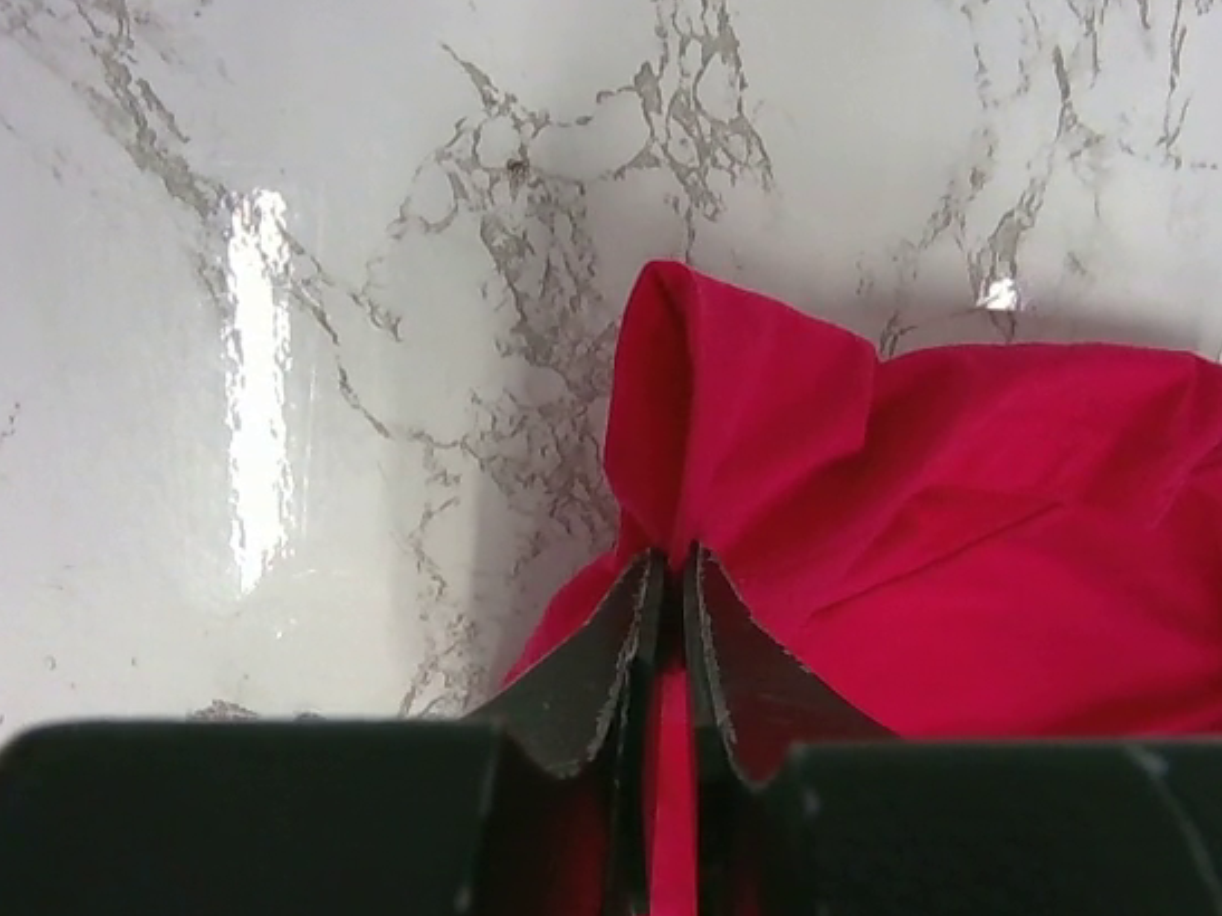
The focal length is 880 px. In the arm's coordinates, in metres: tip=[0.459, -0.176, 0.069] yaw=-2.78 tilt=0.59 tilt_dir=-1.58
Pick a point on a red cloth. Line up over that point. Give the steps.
Red cloth: pixel (1008, 541)
Going straight down, the gripper lands at: (670, 571)
Error right in the image ≈ 0.096 m
Error up in the image ≈ -0.025 m (measured parallel to the ground, though from here the point appears above the landing spot)
Image right, in the arm's axes = (cos(yaw), sin(yaw)) = (cos(-2.78), sin(-2.78)) = (-0.935, -0.354)
Image up, in the arm's axes = (-sin(yaw), cos(yaw)) = (0.354, -0.935)
Move = error right × image right + error up × image up = 0.096 × (-0.935, -0.354) + (-0.025) × (0.354, -0.935) = (-0.099, -0.011) m
New position = tip + move = (0.459, -0.176) + (-0.099, -0.011) = (0.360, -0.187) m
Length of the move = √((-0.099)² + (-0.011)²) = 0.100 m
Lined up to begin with (within 0.02 m)? 0.100 ≥ 0.02, so no
